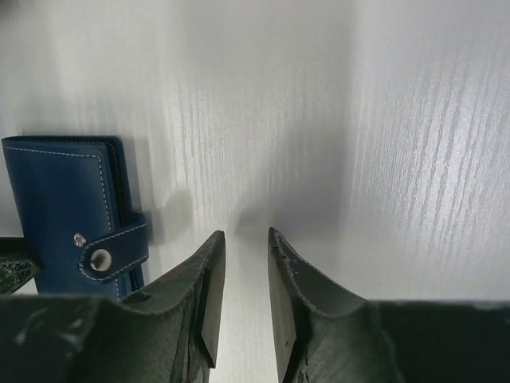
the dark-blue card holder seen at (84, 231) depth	16.7 centimeters
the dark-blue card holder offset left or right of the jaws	8.8 centimeters to the left
